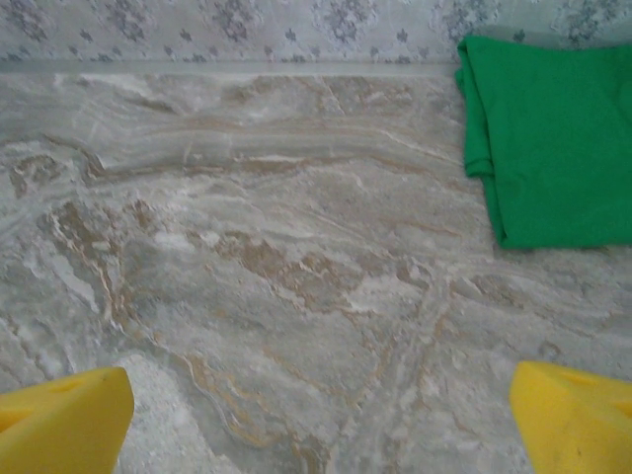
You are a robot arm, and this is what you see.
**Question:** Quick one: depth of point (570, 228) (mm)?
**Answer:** Roughly 282 mm.

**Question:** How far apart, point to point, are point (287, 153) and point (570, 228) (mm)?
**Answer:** Roughly 236 mm.

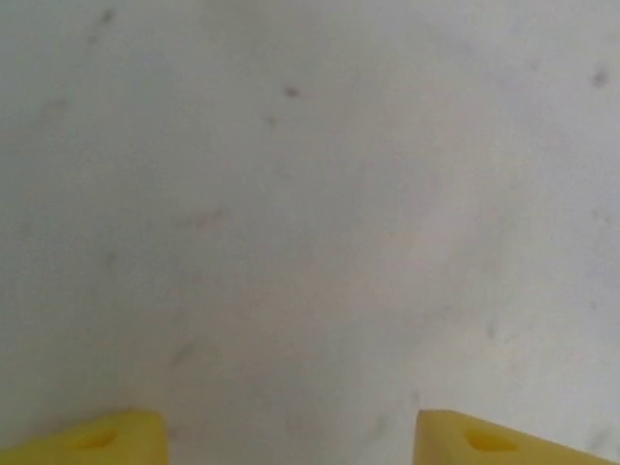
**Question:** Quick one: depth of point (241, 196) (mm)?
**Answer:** Roughly 104 mm.

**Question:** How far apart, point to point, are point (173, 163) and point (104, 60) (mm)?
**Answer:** Roughly 19 mm.

